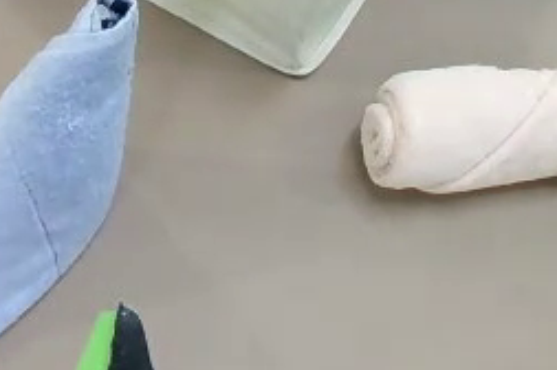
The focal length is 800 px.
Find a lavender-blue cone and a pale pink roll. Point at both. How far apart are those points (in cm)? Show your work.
Lavender-blue cone: pixel (23, 186), depth ≈ 42.3 cm
Pale pink roll: pixel (505, 128), depth ≈ 55.5 cm
Difference across the image ≈ 30.3 cm
Depth difference = 55.5 - 42.3 = 13.2 cm
Total distance = √(difference across the image² + depth difference²) = √(30.3² + 13.2²) = 33.1 cm
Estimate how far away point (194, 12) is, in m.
0.617
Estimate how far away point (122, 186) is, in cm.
54.9
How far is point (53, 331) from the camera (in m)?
0.488
